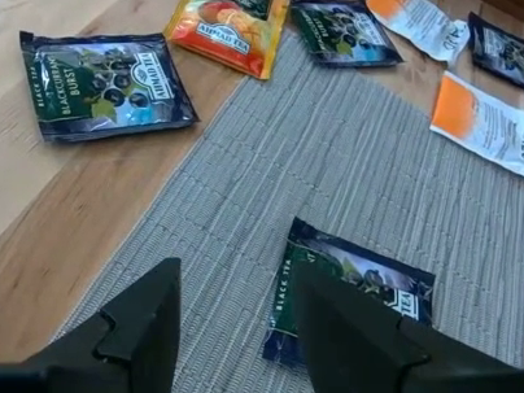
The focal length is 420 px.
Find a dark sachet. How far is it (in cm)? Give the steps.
Position in the image: (107, 88)
Endpoints: (30, 89), (174, 70)
Apparent span = √((174 − 30)² + (89 − 70)²) = 145 px
Real span ≈ 7.2 cm
Depth = focal length × real span ÷ apparent span = 420 × 7.2 ÷ 145 = 20.9 cm
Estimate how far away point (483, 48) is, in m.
0.32
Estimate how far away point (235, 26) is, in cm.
25.4
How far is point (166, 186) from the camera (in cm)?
19.1
